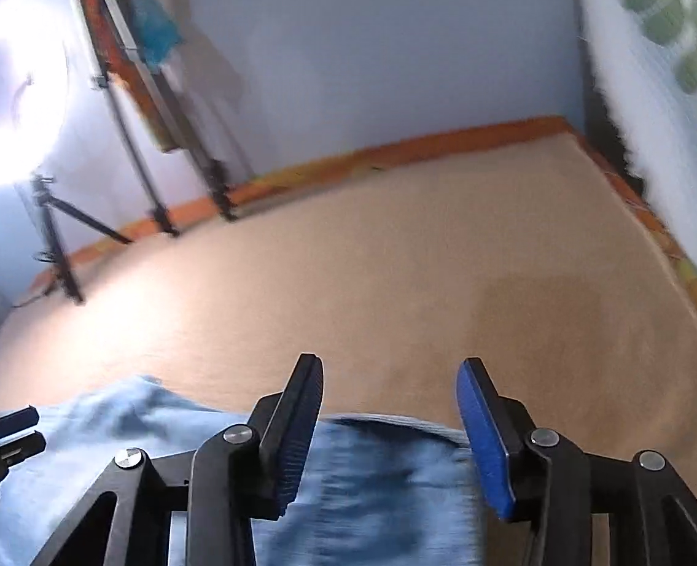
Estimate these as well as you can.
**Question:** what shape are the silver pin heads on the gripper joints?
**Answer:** round

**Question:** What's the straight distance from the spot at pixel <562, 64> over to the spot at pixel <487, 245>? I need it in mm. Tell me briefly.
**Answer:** approx 307 millimeters

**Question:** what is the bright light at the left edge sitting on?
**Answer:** a black stand

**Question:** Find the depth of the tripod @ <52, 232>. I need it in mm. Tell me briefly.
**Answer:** Around 444 millimeters.

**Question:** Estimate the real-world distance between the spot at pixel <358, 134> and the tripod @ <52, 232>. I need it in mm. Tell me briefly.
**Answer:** About 477 millimeters.

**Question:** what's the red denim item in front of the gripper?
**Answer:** The denim item is blue, not red.

